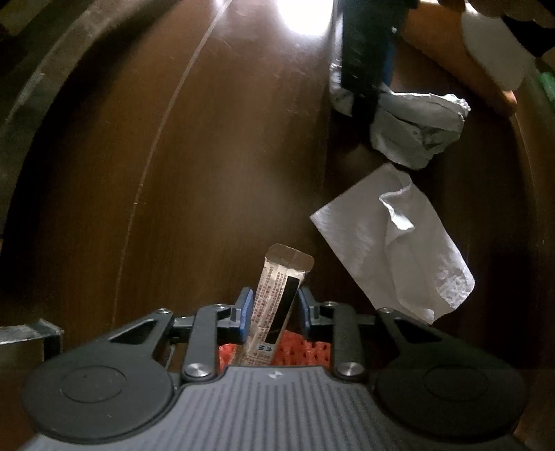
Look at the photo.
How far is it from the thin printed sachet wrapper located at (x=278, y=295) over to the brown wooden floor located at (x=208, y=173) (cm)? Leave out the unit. 11.1
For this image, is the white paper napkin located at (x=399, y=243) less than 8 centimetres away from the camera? No
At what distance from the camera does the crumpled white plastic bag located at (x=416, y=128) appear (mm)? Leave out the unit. 162
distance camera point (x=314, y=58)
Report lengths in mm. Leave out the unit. 222
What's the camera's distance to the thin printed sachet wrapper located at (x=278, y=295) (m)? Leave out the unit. 0.140
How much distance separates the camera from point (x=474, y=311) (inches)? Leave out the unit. 6.8
